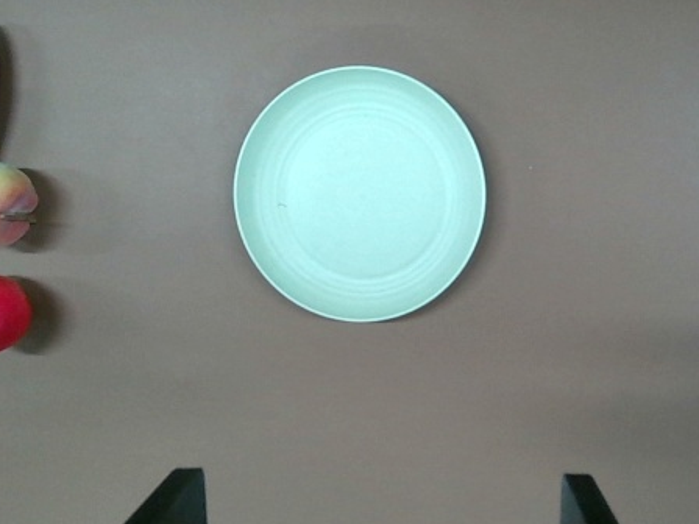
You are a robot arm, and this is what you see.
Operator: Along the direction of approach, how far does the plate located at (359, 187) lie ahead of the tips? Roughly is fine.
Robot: 40 cm
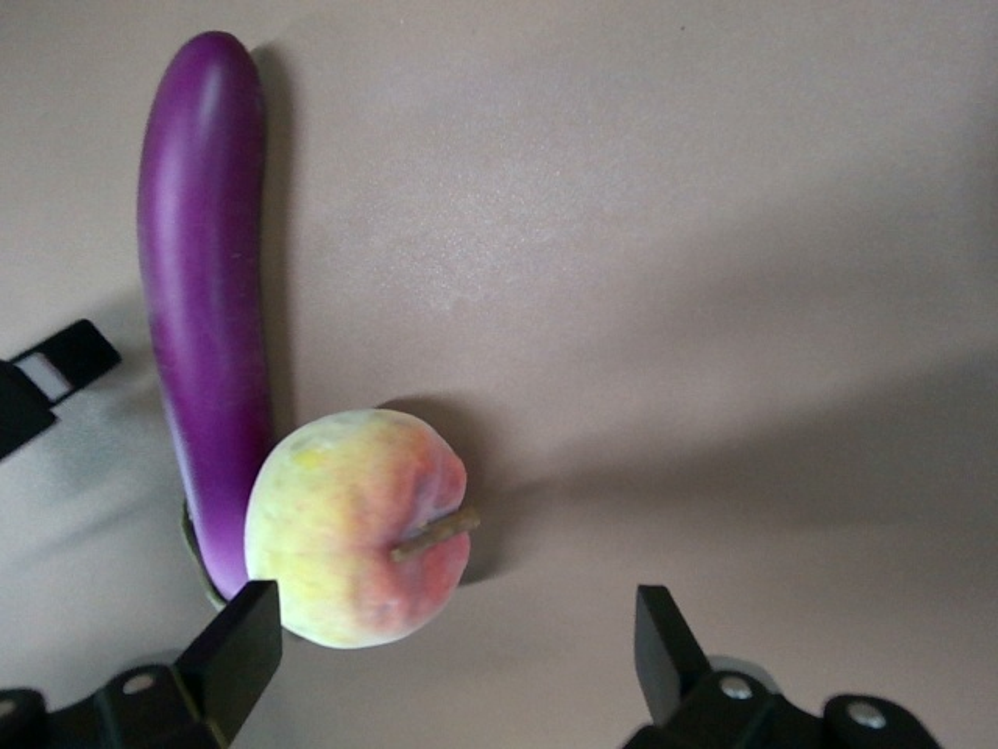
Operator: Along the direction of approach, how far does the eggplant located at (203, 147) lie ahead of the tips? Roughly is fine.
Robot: 6 cm
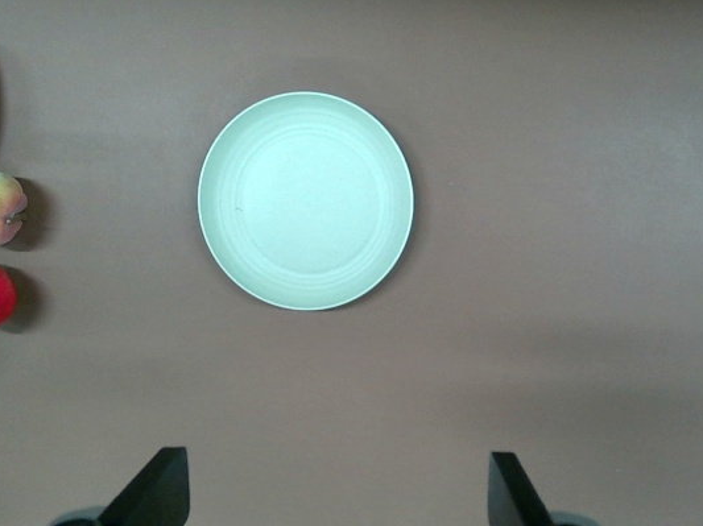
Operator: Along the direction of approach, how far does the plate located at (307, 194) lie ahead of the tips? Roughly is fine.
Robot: 40 cm
